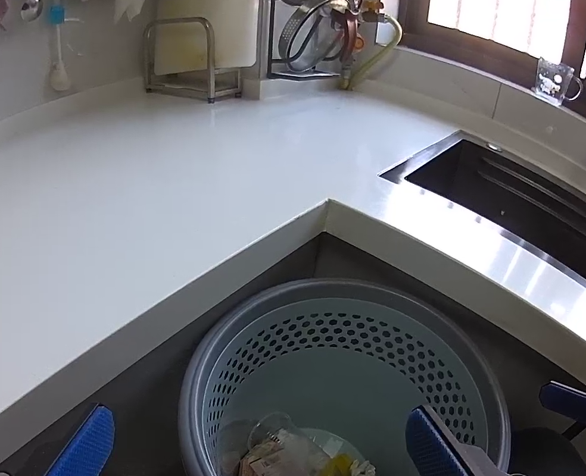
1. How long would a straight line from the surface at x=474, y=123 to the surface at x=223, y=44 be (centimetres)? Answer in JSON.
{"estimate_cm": 55.1}
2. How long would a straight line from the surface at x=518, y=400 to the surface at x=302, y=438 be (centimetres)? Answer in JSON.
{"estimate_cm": 28.7}
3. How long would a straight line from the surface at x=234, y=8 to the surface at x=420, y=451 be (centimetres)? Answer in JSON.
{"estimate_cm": 65.7}
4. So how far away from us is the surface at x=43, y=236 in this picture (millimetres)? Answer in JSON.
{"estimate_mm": 259}
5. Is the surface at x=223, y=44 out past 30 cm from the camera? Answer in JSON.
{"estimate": true}
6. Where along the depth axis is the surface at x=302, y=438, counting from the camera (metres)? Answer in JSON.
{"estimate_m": 0.439}
